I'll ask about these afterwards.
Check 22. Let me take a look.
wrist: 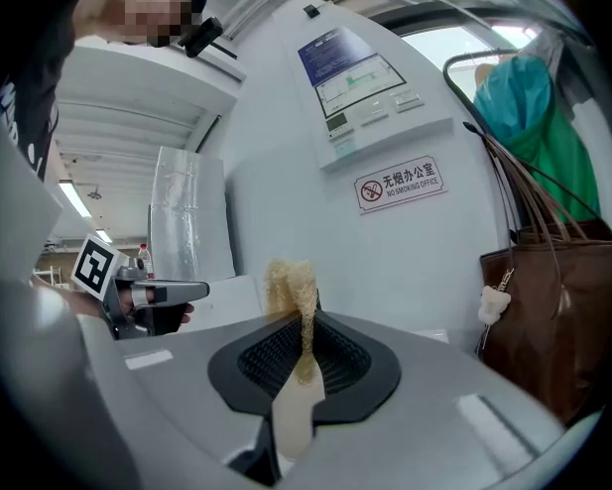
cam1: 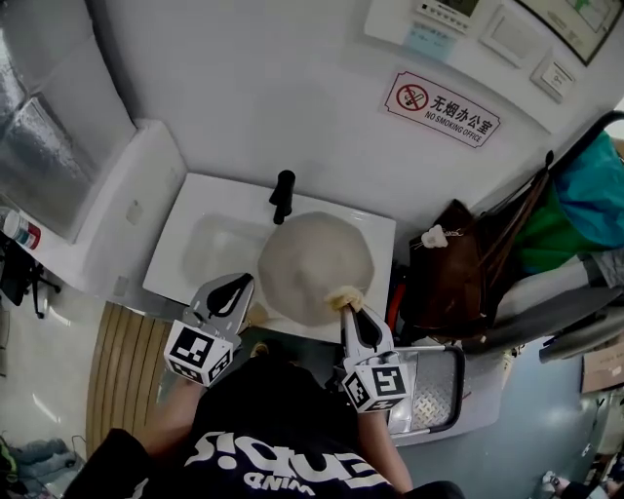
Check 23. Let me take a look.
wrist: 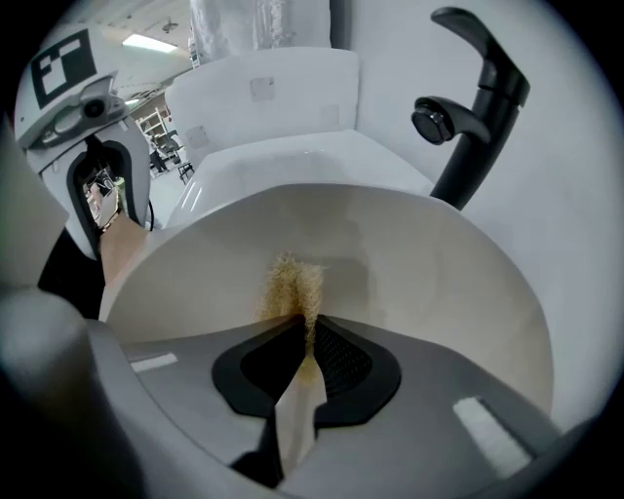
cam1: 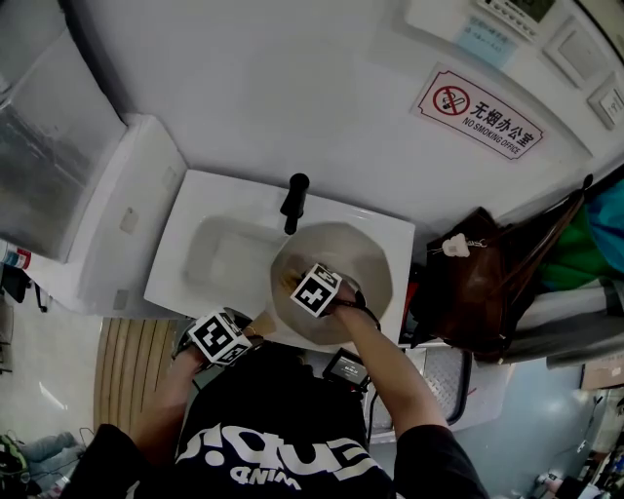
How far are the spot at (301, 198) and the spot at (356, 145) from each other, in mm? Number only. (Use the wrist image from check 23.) 288
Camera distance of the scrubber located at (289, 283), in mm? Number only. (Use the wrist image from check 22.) 108
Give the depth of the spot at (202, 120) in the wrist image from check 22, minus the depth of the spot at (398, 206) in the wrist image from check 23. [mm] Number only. 928
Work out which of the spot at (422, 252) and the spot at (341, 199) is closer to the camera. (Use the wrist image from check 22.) spot at (422, 252)
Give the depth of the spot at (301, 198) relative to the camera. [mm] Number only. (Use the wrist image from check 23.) 96
